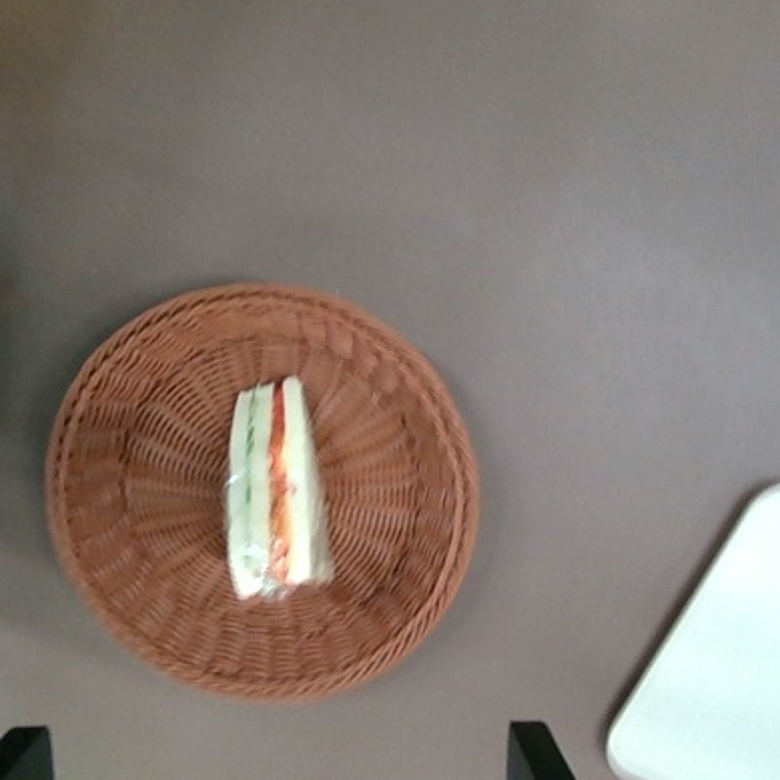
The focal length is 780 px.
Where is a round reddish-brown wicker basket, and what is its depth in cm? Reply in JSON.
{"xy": [137, 468], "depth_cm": 56.4}
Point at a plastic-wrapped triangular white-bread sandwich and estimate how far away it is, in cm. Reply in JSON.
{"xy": [279, 548], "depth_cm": 45.8}
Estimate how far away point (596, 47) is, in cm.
50.3
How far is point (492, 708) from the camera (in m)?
0.620
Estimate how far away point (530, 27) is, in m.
0.501
